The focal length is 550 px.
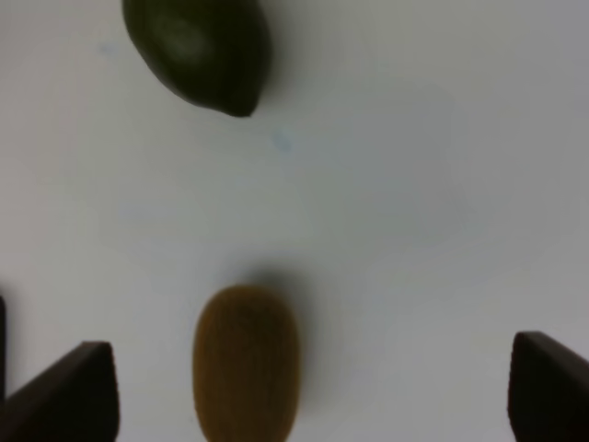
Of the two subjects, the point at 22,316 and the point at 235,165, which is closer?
the point at 235,165

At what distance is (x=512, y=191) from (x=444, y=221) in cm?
3.4

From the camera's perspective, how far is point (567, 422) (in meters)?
0.097

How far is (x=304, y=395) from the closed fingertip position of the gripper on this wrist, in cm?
18.6

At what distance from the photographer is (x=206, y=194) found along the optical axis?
11.69 inches

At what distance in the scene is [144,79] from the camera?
29.8cm

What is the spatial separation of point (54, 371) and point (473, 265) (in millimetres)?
219

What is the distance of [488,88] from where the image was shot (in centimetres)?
26.8

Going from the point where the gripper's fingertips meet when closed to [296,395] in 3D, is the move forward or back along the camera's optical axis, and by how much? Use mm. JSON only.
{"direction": "forward", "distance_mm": 141}

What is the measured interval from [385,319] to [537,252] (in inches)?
3.16

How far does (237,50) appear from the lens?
0.753ft

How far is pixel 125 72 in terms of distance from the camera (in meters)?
0.299

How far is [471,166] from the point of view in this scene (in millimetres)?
272

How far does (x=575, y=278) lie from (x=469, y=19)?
0.133 metres

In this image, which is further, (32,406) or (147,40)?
(147,40)

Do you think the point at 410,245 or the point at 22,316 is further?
the point at 22,316

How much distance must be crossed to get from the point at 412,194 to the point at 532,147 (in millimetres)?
59

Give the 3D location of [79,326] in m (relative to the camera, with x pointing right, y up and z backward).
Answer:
(-0.121, -0.057, -0.317)

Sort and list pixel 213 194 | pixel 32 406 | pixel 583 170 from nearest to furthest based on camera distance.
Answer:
pixel 32 406
pixel 583 170
pixel 213 194

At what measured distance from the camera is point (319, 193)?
0.939 ft

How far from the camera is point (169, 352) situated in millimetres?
308

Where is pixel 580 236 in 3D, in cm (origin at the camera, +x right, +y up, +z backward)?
(13.6, -0.5, -26.6)

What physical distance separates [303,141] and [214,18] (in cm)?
8.1

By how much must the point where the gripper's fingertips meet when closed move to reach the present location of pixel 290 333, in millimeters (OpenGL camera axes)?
(-6, -20, -138)

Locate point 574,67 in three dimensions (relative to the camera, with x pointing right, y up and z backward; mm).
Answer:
(131, 73, -261)

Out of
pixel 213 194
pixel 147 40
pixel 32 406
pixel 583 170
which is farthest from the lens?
pixel 213 194

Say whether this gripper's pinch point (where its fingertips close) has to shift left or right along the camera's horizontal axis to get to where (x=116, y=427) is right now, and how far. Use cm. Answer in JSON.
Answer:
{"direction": "left", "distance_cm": 4.3}
